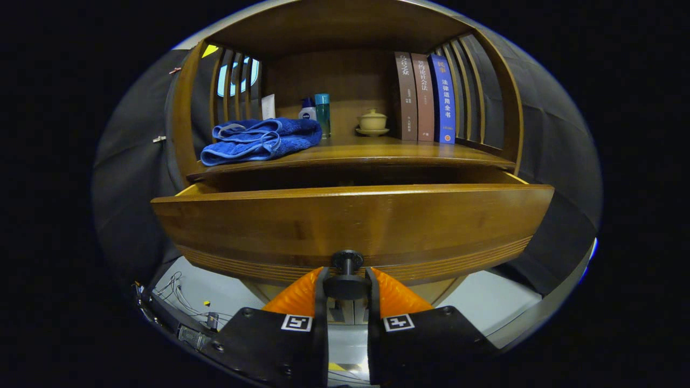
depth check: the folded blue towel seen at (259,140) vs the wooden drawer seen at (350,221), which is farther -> The folded blue towel, I'd say.
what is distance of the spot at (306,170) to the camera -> 18.8 centimeters.
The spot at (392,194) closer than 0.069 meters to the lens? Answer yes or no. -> no
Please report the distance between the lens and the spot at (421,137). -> It's 33.3 centimeters away.
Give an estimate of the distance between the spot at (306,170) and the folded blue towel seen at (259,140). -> About 9.7 centimeters, straight-line.
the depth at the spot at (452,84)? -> I'd estimate 24.2 centimeters.
